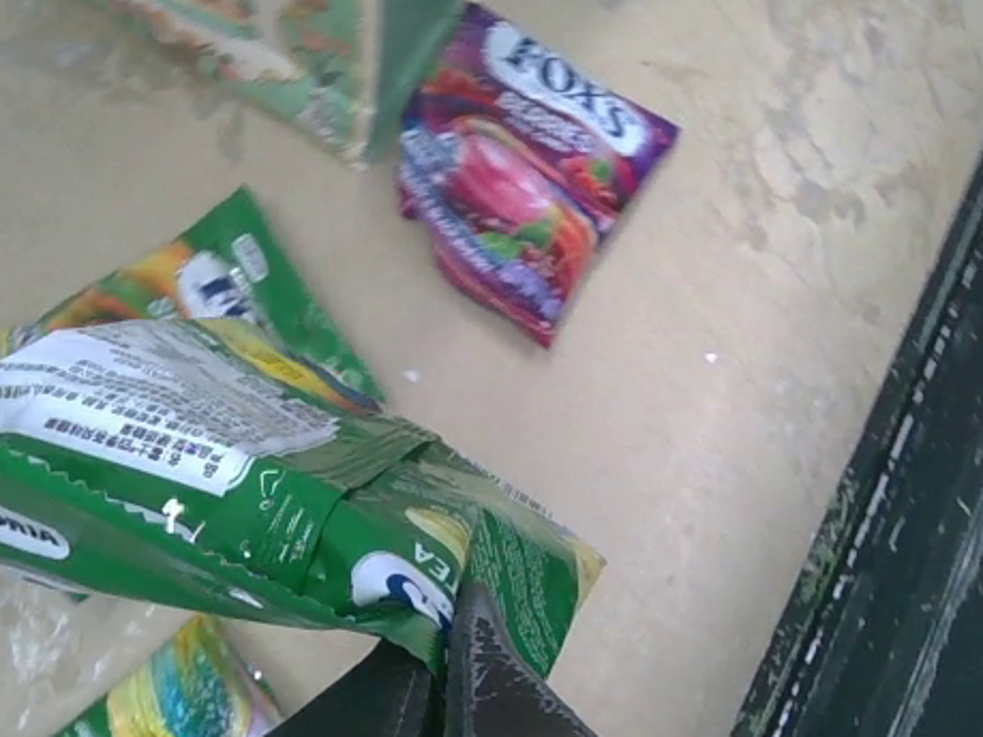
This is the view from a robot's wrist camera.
<question>Give me the range from the camera to the purple packet seen at (x=527, y=157). [mm]</question>
<answer>Roughly 415 millimeters from the viewpoint.</answer>
<question>how wide would u say the purple packet seen at (x=527, y=157) is
[mm]</question>
<answer>Something like 119 millimeters.</answer>
<question>How far from the camera would you say the green packet seen at (x=157, y=461) is (mm)?</question>
<answer>Maybe 126 millimeters.</answer>
<question>how far the green packet seen at (x=157, y=461) from the purple packet seen at (x=527, y=157)
[mm]</question>
<answer>I get 334 millimeters.</answer>
